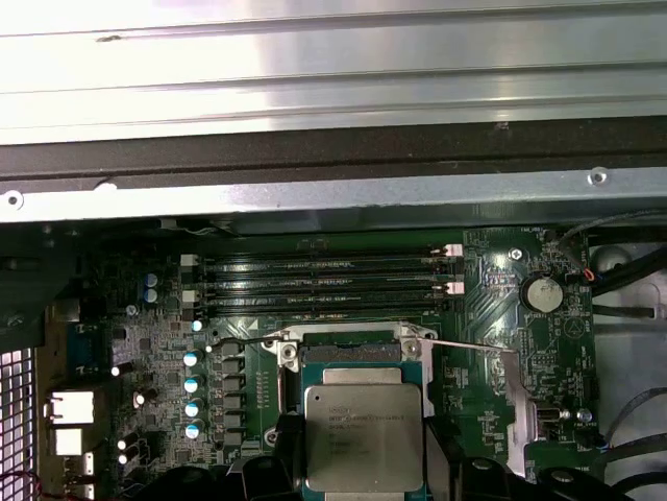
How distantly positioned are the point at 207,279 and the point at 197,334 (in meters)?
0.035

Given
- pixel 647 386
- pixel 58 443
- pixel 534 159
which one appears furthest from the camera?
pixel 647 386

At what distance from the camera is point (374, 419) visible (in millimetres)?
149

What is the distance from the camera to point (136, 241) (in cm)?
24.5

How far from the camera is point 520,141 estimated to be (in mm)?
94

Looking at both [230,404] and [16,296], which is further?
[230,404]

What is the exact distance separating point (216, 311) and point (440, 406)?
142 millimetres

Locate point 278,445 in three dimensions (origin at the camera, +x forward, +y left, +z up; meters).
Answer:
(0.131, 0.017, -0.060)

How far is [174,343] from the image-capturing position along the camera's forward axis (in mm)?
245

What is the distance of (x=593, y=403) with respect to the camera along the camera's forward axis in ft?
0.776

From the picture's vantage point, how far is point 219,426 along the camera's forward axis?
24.1 cm

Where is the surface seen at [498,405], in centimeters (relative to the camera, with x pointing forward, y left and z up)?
(23.8, -9.7, -8.6)

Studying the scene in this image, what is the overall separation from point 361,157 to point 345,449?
0.351 feet

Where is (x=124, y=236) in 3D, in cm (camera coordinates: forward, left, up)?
(22.8, 11.5, 1.1)

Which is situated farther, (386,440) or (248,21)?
(248,21)

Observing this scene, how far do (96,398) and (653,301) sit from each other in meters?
0.333

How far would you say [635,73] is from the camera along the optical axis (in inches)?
10.60

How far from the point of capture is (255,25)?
27.8cm

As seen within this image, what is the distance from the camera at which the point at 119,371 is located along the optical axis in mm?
235

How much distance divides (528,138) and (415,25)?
0.221 m

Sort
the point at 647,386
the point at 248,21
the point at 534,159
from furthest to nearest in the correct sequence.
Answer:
the point at 248,21
the point at 647,386
the point at 534,159

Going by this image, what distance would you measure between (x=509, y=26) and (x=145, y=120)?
0.829ft

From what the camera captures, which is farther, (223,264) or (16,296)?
(223,264)
